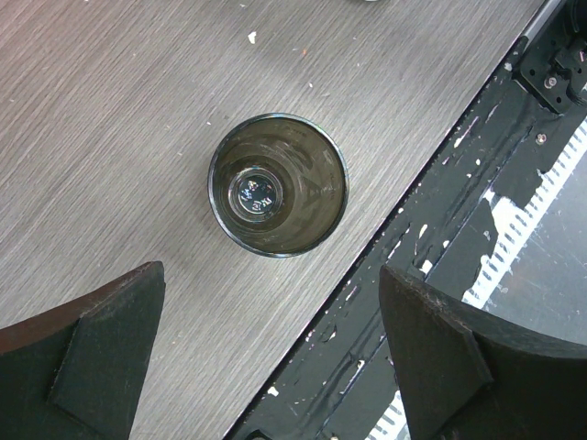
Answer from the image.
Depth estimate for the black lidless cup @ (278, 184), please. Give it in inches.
About 13.1 in.
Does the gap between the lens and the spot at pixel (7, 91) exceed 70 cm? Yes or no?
no
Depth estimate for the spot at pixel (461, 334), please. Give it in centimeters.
I'd estimate 8.4 cm.
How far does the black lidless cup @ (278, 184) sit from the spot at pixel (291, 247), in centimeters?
9.0 cm or so.
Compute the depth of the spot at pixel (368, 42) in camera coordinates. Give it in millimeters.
I'd say 361 mm.
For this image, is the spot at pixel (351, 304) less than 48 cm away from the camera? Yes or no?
yes
